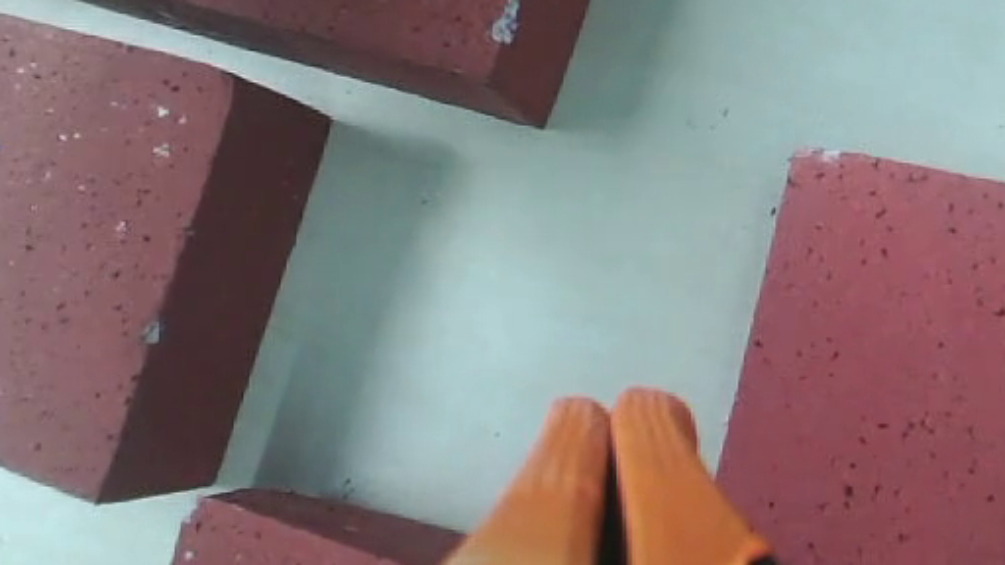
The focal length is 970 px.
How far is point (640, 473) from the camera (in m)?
0.10
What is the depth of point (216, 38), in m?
0.32
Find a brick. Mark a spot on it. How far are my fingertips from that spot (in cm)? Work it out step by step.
Where the fingertips would meet: at (616, 467), depth ≈ 12.0 cm
Brick: at (158, 173), depth ≈ 26.7 cm
Forward = object depth − fingertip depth = 26.7 − 12.0 = 14.7 cm
Right of the fingertips ≈ -12.6 cm
Down from the fingertips ≈ -4.2 cm
Straight-line distance = √(forward² + right² + down²) = √(14.7² + (-12.6)² + (-4.2)²) = 19.8 cm
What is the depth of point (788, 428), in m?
0.21
